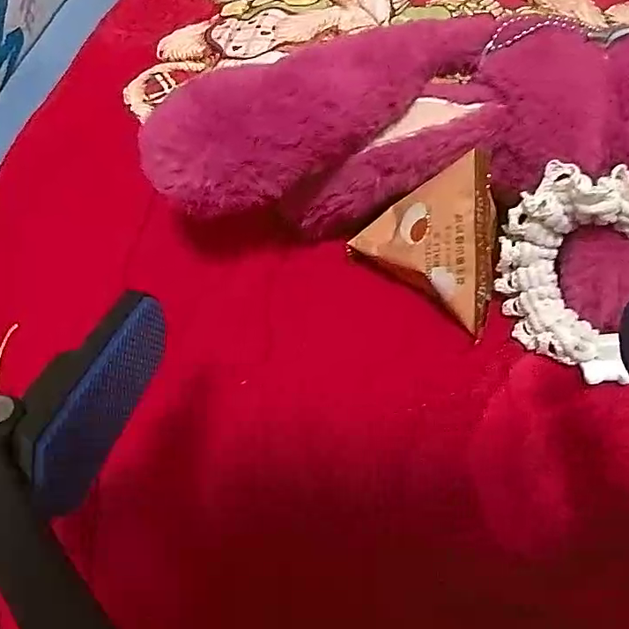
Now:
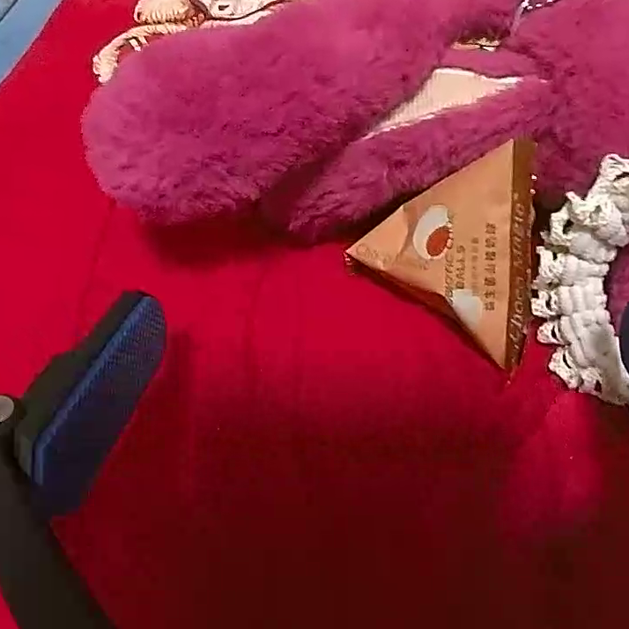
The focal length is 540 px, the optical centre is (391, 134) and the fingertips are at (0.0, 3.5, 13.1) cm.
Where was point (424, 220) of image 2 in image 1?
[408, 214]
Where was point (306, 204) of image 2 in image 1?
[316, 205]
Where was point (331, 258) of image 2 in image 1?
[335, 248]
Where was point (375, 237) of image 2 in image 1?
[370, 230]
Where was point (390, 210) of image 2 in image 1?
[382, 209]
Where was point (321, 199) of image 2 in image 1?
[327, 200]
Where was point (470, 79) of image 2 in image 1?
[445, 105]
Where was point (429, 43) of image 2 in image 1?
[411, 79]
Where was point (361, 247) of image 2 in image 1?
[359, 238]
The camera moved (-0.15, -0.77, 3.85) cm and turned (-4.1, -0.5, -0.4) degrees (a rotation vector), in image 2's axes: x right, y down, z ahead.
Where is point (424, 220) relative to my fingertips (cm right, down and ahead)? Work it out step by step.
In image 1: (408, 214)
Lens distortion: small
Without the rotation = (408, 214) rotated by (4.1, 0.5, 0.4) degrees = (412, 175)
Disparity in y = 175 - 220 = -45 px
Pixels from centre = 175 - 134 = 41 px
Depth = (focal length · move down - pixels from centre · move ahead) / disparity = (540 · (-0.77) - 41 · 3.85) / (-45) = (-415.8 - 157.85) / (-45) = -573.65 / (-45) = 12.7 cm
Right of the camera = (x - centre x) · depth / focal length = (424 - 391) · 12.7 / 540 = 0.8 cm
Down from the camera = (y - centre y) · depth / focal length = (220 - 134) · 12.7 / 540 = 2.0 cm
From the fingertips = (right, down, depth) - fingertips = (0.8, 2.0, 12.7) - (0.0, 3.5, 13.1) = (0.8, -1.5, -0.4) cm
Would closing now pinch that exact spot? maybe
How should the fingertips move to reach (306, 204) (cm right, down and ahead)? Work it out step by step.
In image 1: (316, 205)
Lens distortion: small
Without the rotation = (316, 205) rotated by (4.1, 0.5, 0.4) degrees = (321, 165)
Disparity in y = 165 - 204 = -39 px
Pixels from centre = 165 - 134 = 31 px
Depth = (focal length · move down - pixels from centre · move ahead) / disparity = (540 · (-0.77) - 31 · 3.85) / (-39) = (-415.8 - 119.35) / (-39) = -535.15 / (-39) = 13.7 cm
Right of the camera = (x - centre x) · depth / focal length = (306 - 391) · 13.7 / 540 = -2.2 cm
Down from the camera = (y - centre y) · depth / focal length = (204 - 134) · 13.7 / 540 = 1.8 cm
From the fingertips = (right, down, depth) - fingertips = (-2.2, 1.8, 13.7) - (0.0, 3.5, 13.1) = (-2.2, -1.7, 0.6) cm
Would closing now pinch that exact spot? maybe
